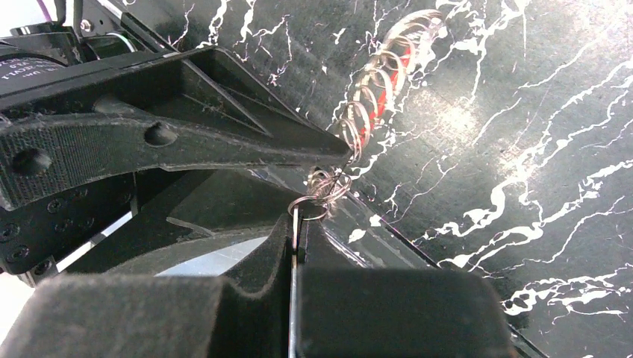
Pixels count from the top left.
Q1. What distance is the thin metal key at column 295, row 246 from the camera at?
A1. 4.0 inches

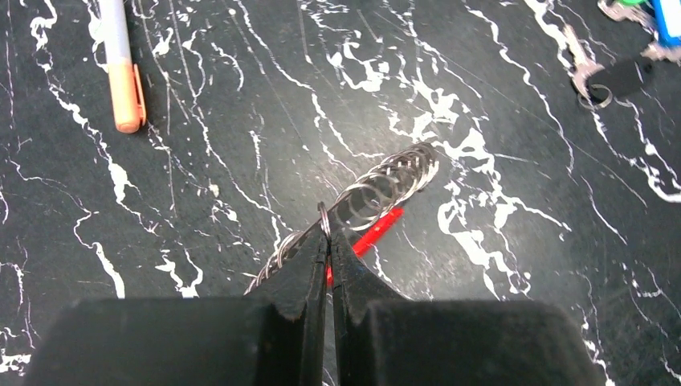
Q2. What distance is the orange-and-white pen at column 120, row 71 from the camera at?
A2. 8.9 inches

